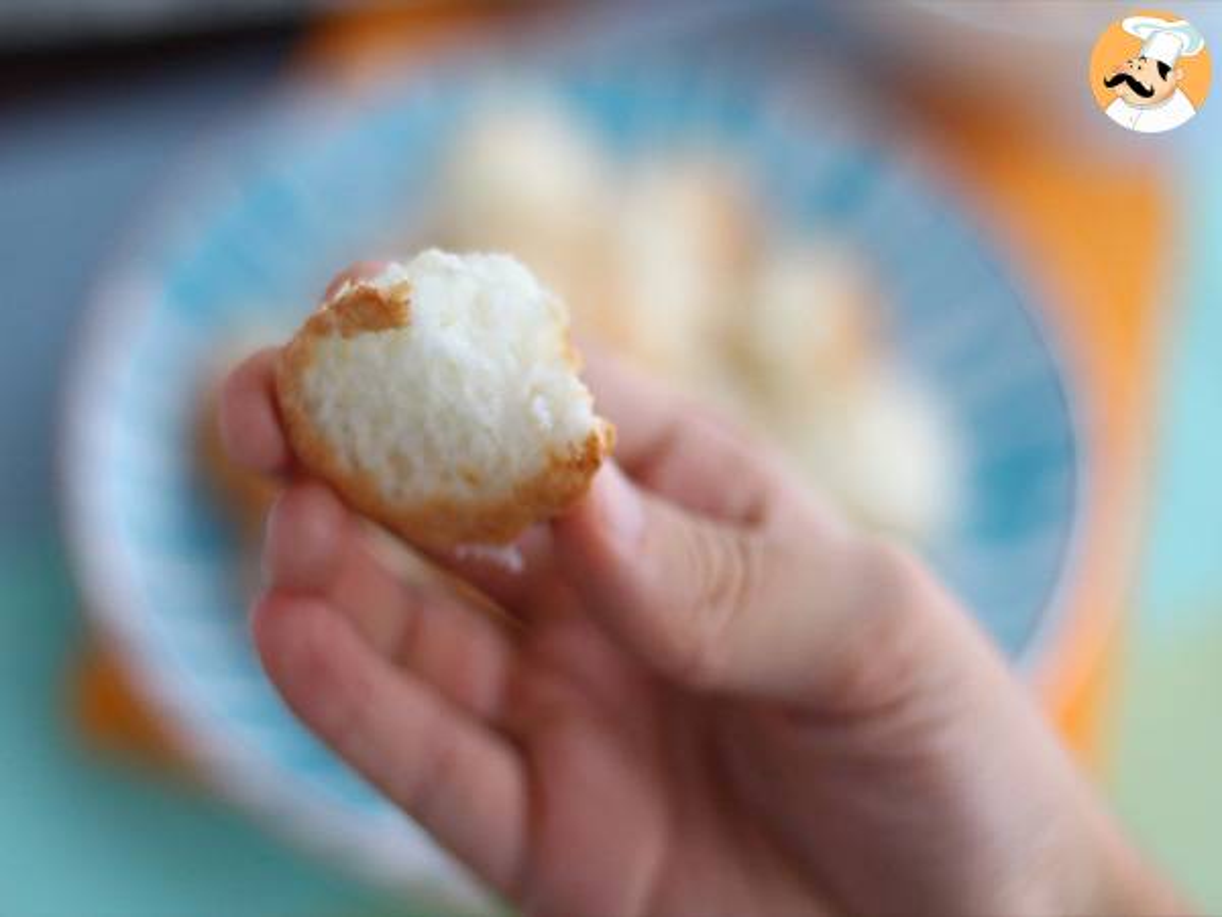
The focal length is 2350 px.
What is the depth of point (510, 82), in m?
0.574
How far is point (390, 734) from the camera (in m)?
0.345
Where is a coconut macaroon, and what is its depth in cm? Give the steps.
Location: (442, 398)
Edge pixels: (292, 341), (601, 459)
Size in the image = sqrt((601 - 292)**2 + (459 - 341)**2) = 331 px
Physical size ~ 4.3 cm
Distance = focal length * physical size / size in the image = 2350 * 4.3 / 331 = 30.5 cm
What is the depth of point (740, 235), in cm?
57.1
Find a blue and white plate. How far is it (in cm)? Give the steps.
Location: (365, 200)
Edge pixels: (64, 469), (1025, 290)
Size in the image = sqrt((1025 - 64)**2 + (469 - 290)**2) = 978 px
Physical size ~ 21.9 cm
Distance = focal length * physical size / size in the image = 2350 * 21.9 / 978 = 52.6 cm
